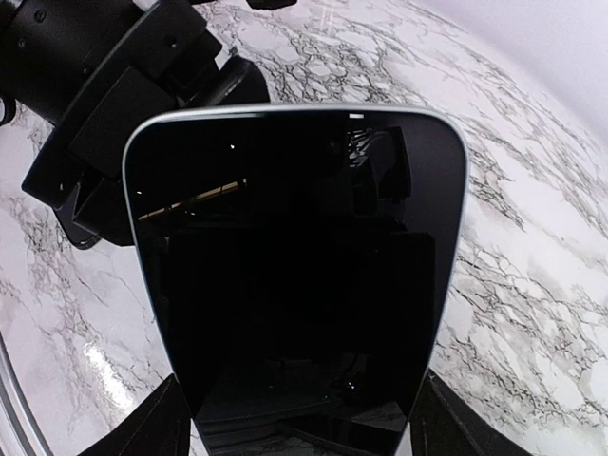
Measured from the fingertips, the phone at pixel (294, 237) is 5.6 centimetres away.
